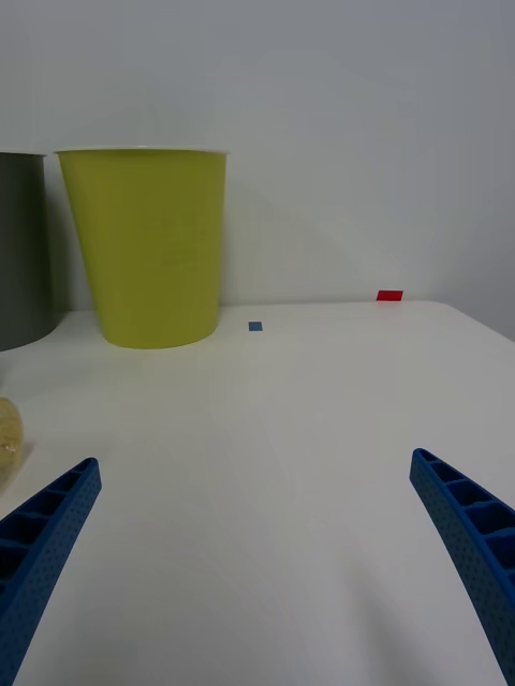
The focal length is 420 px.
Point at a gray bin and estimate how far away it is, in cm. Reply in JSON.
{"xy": [23, 252], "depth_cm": 50.6}
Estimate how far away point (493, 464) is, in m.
0.320
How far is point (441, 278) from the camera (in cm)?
71.9
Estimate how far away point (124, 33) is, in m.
0.543
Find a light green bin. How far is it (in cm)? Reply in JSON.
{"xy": [150, 245], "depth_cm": 47.2}
